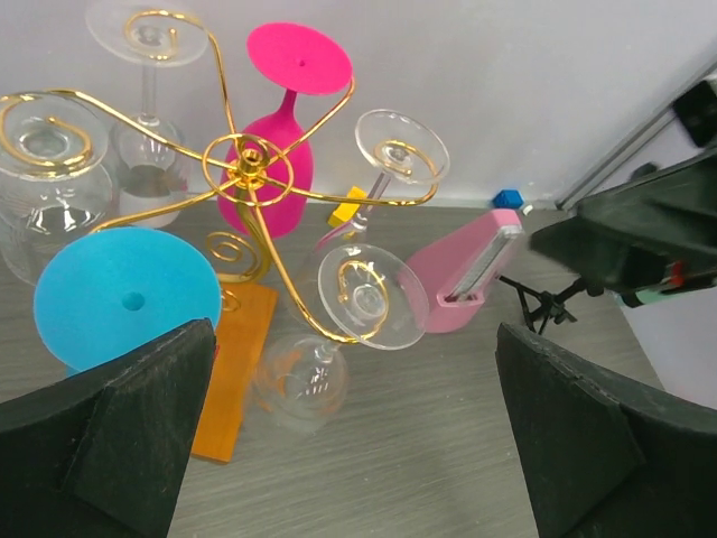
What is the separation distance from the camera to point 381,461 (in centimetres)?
56.7

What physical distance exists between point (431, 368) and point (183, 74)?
474mm

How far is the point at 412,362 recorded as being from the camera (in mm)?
656

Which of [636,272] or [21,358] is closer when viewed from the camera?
[636,272]

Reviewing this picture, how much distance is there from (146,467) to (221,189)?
0.211 m

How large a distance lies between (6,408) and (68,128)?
0.671 ft

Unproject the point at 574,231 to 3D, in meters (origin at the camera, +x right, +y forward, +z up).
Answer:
(0.149, 0.332, 0.026)

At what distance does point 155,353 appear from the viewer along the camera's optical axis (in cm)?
11.0

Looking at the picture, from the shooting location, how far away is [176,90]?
538 mm

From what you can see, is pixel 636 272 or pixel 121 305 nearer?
pixel 121 305

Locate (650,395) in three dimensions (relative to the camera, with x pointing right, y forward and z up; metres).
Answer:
(0.053, 0.087, -0.023)

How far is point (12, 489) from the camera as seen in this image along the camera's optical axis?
63mm

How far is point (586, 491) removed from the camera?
8.9 cm

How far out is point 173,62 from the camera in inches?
11.89

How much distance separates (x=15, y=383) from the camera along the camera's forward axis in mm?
471

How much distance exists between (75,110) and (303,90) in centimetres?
13.9

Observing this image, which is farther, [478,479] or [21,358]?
[478,479]

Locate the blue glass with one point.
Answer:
(128,296)
